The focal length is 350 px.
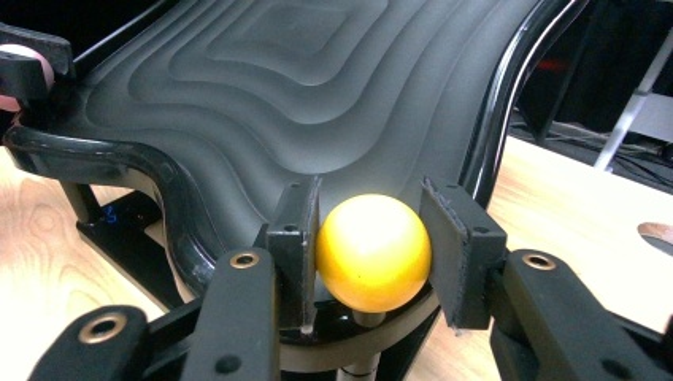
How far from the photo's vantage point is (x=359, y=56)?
0.652 ft

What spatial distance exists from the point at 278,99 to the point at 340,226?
13.1 centimetres

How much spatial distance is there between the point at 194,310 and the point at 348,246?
0.120 ft

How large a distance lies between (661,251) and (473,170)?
0.268m

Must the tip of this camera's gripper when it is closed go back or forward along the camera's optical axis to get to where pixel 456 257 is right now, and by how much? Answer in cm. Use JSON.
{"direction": "back", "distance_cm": 3.7}

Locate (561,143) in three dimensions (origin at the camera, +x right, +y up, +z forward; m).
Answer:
(1.121, 0.231, 1.706)

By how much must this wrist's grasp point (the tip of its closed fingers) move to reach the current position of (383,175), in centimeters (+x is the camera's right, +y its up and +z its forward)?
(1.3, 1.3, 4.7)

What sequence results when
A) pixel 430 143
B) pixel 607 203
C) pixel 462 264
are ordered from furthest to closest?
pixel 607 203 > pixel 430 143 > pixel 462 264

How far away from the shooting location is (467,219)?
77mm

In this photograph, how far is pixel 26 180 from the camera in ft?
1.111

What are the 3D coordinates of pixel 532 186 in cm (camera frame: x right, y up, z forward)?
(20.3, 0.4, 35.5)

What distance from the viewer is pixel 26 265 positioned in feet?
0.824

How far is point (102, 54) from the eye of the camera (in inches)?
10.38

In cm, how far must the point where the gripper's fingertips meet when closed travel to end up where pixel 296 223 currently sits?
4.1

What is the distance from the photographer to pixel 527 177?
1.214 feet

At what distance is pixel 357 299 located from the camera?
82 millimetres

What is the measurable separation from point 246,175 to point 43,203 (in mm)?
259

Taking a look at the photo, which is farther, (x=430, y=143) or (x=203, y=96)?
(x=203, y=96)

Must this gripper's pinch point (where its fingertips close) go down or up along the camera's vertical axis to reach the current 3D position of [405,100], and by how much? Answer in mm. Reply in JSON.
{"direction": "up", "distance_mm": 52}

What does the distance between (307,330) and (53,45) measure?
254 mm

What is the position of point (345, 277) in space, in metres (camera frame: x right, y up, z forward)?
(0.002, -0.021, 0.083)

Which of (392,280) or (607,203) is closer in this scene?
(392,280)

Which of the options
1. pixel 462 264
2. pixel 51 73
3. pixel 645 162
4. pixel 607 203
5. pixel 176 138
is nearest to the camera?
pixel 462 264

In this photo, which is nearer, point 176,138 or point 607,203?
point 176,138

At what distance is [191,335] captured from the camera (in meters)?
0.065

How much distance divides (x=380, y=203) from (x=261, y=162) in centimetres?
10.1

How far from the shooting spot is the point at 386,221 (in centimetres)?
8.7
